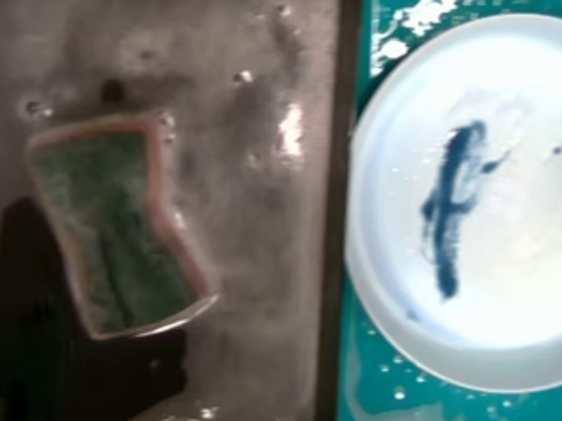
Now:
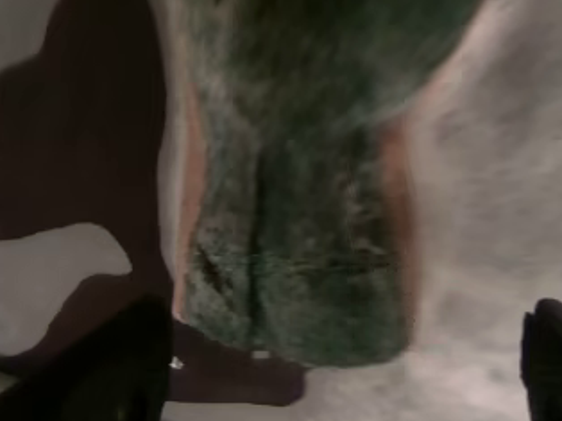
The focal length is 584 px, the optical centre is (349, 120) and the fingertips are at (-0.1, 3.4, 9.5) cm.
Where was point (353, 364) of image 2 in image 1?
[174, 314]
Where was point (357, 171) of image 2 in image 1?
[141, 229]
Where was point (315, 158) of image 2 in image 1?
[116, 227]
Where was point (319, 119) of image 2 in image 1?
[114, 212]
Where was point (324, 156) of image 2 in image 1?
[121, 226]
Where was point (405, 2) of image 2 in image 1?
[119, 156]
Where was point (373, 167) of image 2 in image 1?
[148, 226]
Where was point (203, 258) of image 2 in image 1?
[94, 299]
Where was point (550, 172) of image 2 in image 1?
[228, 201]
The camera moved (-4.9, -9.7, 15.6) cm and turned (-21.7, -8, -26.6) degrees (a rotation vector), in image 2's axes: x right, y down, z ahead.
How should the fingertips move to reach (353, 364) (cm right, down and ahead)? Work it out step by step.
Same point in image 1: (174, 314)
Lens distortion: small
Without the rotation = (174, 314) rotated by (21.7, 8, 26.6) degrees = (247, 17)
Parallax in y = 17 - 364 = -347 px
Pixels from centre = 17 - 120 = -103 px
Depth = (focal length * move down - pixels from centre * move ahead) / parallax = (584 * (-9.7) - (-103) * 15.6) / (-347) = (-5664.8 - (-1606.8)) / (-347) = -4058 / (-347) = 11.7 cm
Right of the camera = (x - centre x) * depth / focal length = (353 - 349) * 11.7 / 584 = 0.1 cm
Down from the camera = (y - centre y) * depth / focal length = (364 - 120) * 11.7 / 584 = 4.9 cm
From the fingertips = (right, down, depth) - fingertips = (0.1, 4.9, 11.7) - (-0.1, 3.4, 9.5) = (0.2, 1.5, 2.2) cm
Would closing now pinch that exact spot? no
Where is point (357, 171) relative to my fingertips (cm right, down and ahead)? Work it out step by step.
Same point in image 1: (141, 229)
Lens distortion: small
Without the rotation = (141, 229) rotated by (21.7, 8, 26.6) degrees = (247, -73)
Parallax in y = -73 - 171 = -244 px
Pixels from centre = -73 - 120 = -193 px
Depth = (focal length * move down - pixels from centre * move ahead) / parallax = (584 * (-9.7) - (-193) * 15.6) / (-244) = (-5664.8 - (-3010.8)) / (-244) = -2654 / (-244) = 10.9 cm
Right of the camera = (x - centre x) * depth / focal length = (357 - 349) * 10.9 / 584 = 0.1 cm
Down from the camera = (y - centre y) * depth / focal length = (171 - 120) * 10.9 / 584 = 1.0 cm
From the fingertips = (right, down, depth) - fingertips = (0.1, 1.0, 10.9) - (-0.1, 3.4, 9.5) = (0.2, -2.4, 1.4) cm
Would closing now pinch that exact spot? no
